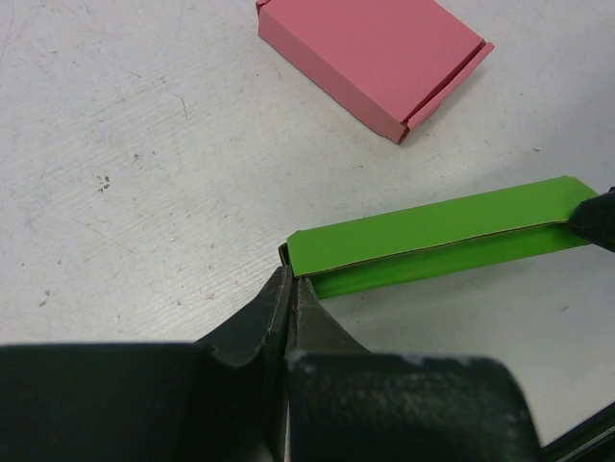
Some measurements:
Left/right offset of the pink box at pixel x=389, y=58 with respect to the end effector? (Unit: cm)
Right by 5.5 centimetres.

Measure the sideways offset of the green card at pixel x=511, y=223 from the jaws. (Unit: cm)
Right by 8.4 centimetres.

Along the approach vector, what's the offset from the TCP to the pink box at pixel x=389, y=58? (Unit: cm)
~15.0 centimetres.

